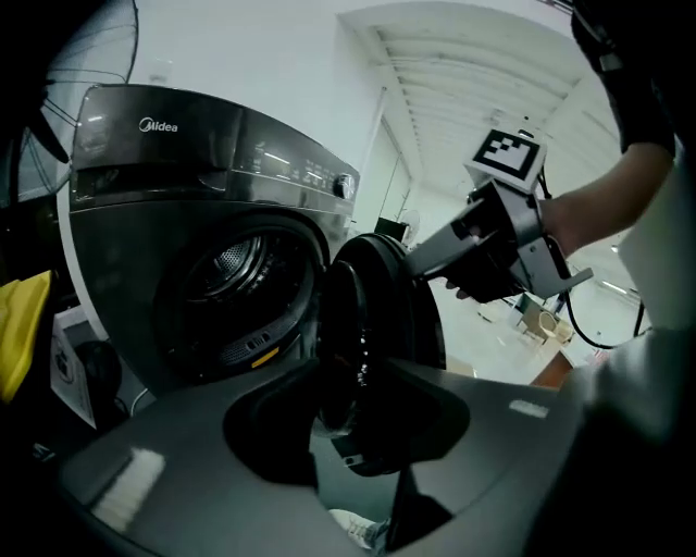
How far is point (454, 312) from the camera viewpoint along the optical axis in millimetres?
2058

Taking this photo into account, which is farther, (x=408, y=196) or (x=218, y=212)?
(x=408, y=196)

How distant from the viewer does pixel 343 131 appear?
1213mm

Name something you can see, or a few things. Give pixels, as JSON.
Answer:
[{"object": "door", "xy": [364, 337]}]

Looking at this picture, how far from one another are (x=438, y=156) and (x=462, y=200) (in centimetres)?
207.2

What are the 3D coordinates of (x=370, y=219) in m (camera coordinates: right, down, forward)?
(0.442, -1.149, 3.061)

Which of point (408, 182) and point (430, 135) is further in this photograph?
point (408, 182)

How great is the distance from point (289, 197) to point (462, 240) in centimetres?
27.1

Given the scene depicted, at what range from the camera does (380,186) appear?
2.842m

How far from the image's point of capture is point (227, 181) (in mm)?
169

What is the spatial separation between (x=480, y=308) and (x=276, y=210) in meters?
3.254

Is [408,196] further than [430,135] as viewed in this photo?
Yes

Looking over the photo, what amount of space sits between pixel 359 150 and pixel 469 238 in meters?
2.016

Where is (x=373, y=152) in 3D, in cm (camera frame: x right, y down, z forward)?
(39.2, -189.5, 210.6)

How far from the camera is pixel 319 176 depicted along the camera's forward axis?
302 mm

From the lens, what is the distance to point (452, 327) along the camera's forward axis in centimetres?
169.2

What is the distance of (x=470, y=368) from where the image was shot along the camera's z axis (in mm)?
1117

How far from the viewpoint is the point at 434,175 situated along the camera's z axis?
3.981 m
